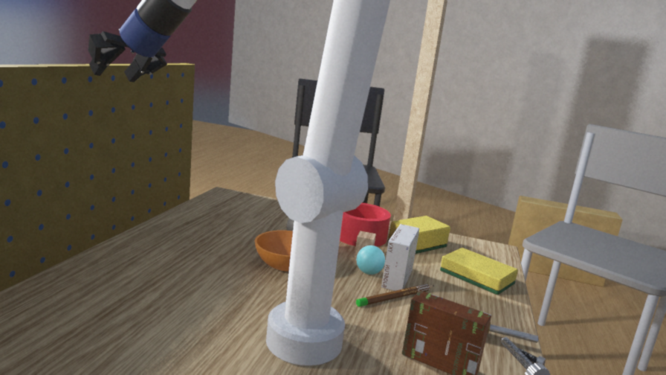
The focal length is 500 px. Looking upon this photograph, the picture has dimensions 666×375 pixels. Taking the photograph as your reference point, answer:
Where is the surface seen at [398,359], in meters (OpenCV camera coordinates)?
(0.073, 0.189, 0.552)

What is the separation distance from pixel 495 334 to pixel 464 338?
129 mm

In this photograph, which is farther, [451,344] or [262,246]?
[262,246]

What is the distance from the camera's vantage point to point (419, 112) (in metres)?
2.151

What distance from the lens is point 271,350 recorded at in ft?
1.738

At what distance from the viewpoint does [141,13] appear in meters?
0.670

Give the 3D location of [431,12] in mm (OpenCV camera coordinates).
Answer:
(402, -715, 2044)

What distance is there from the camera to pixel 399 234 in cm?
72.5

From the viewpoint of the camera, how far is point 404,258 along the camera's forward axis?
691 mm

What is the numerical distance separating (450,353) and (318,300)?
15.2 cm

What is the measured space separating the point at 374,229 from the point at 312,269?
1.150ft

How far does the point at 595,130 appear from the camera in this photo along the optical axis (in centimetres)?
187.6

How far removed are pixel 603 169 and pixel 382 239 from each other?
4.537ft

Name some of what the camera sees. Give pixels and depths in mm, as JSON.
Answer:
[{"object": "ball", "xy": [370, 260], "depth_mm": 727}, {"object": "sponge", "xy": [428, 232], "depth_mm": 850}, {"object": "pencil", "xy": [392, 295], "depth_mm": 678}, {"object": "box", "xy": [400, 257], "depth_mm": 693}]

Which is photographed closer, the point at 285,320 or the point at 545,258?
the point at 285,320

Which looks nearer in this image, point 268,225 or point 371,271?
point 371,271

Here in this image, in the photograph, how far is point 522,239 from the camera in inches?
102.58

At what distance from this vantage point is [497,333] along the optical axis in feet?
2.061
